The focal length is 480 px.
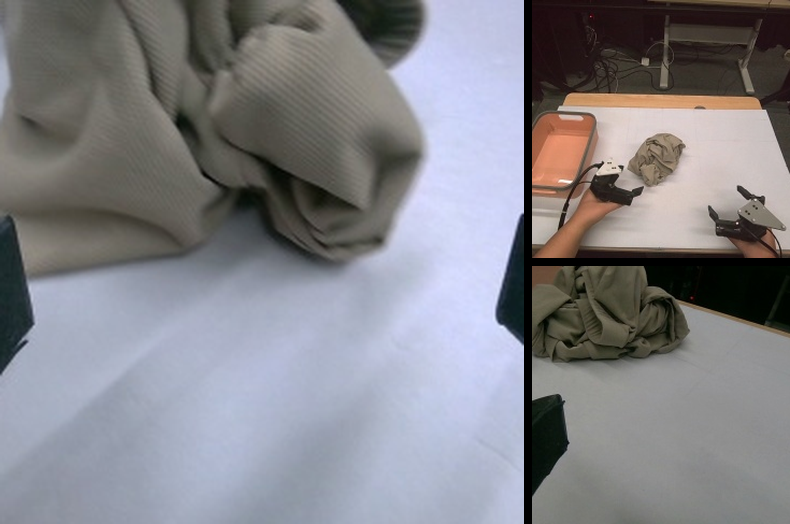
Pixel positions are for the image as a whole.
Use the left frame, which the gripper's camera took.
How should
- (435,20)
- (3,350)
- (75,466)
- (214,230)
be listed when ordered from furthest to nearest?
(435,20), (214,230), (75,466), (3,350)

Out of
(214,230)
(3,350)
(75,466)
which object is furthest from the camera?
(214,230)

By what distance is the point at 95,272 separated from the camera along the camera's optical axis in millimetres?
132

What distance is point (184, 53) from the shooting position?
0.122 metres

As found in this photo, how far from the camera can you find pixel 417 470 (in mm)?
118

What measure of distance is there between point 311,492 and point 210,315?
0.051 metres

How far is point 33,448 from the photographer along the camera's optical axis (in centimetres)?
10.4

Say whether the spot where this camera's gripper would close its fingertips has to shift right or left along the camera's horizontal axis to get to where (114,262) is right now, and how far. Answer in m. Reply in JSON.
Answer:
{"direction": "left", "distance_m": 0.042}

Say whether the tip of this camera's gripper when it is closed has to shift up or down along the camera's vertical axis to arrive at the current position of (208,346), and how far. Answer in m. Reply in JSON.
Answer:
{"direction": "down", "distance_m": 0.027}

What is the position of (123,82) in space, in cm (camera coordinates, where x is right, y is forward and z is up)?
(-3.4, 11.3, 4.3)

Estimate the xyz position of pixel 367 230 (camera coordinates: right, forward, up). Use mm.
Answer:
(31, 139, 9)

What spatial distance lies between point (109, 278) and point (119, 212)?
0.019 m

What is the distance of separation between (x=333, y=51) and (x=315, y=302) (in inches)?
2.65

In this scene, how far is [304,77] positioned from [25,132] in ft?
0.260

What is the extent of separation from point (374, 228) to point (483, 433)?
0.062m

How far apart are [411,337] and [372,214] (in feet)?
0.121

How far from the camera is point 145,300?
0.426 feet

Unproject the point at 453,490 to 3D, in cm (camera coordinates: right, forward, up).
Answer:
(4.6, 11.7, -5.5)

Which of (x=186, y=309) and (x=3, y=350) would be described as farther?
(x=186, y=309)

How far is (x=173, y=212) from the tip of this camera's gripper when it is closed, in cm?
3.3

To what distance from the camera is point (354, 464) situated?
11.6 cm

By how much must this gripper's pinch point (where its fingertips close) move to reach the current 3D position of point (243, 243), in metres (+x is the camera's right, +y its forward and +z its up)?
(-0.006, 0.039, 0.001)

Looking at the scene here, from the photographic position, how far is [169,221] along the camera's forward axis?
13.1 centimetres

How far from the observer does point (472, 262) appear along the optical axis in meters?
0.158

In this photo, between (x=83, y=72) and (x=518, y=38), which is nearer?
(x=83, y=72)

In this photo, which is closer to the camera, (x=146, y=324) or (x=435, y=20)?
(x=146, y=324)

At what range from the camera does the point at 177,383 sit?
0.119m
